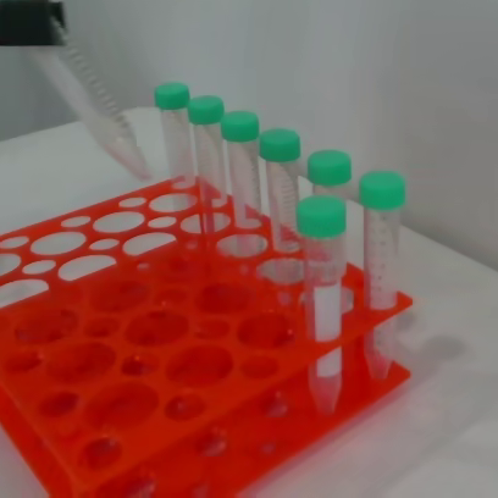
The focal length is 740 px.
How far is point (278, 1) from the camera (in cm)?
56.7
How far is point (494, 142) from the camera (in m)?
0.46
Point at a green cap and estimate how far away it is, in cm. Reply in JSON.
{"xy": [320, 211], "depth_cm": 29.7}
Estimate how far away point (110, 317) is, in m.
0.34
